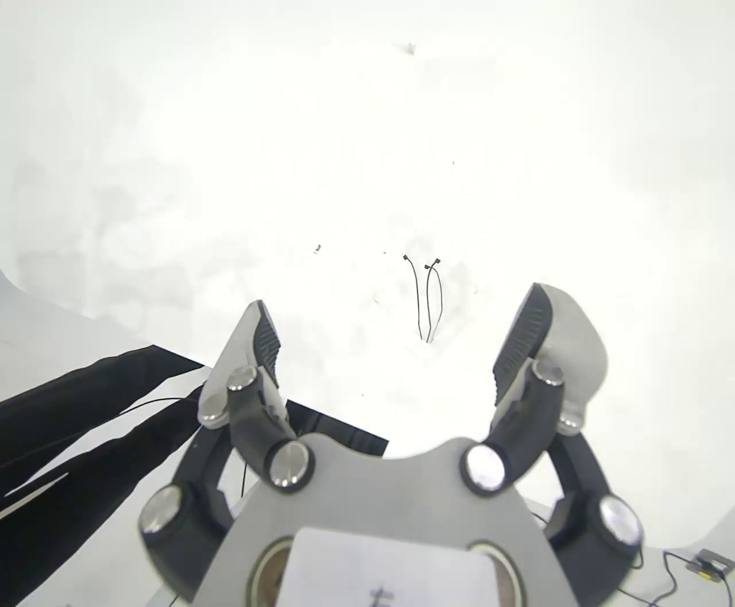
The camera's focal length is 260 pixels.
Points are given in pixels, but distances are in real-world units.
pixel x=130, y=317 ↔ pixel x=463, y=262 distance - 45 cm
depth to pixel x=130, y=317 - 36 cm
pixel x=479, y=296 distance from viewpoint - 27 cm
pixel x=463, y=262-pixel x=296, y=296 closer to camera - Pixel x=463, y=262
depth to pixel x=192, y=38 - 26 cm
